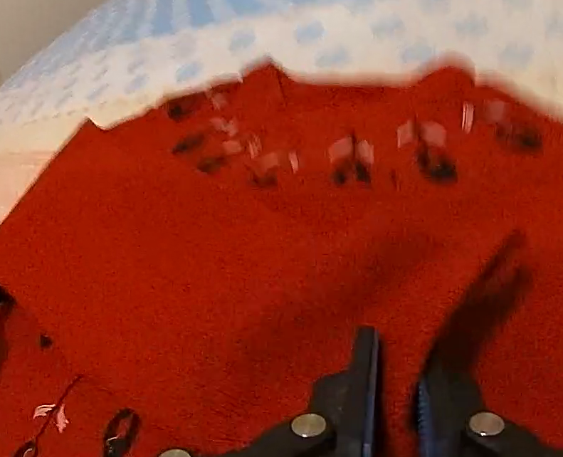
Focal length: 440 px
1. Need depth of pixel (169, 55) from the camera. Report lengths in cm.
45.4 centimetres
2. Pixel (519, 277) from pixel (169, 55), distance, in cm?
43.3 centimetres
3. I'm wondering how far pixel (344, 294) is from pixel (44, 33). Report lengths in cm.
212.5 centimetres
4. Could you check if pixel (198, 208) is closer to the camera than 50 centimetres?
yes
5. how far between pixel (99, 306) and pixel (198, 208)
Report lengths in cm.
7.1 centimetres
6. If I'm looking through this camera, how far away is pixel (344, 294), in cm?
15.4 centimetres
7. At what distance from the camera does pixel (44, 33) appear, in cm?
168.5 centimetres
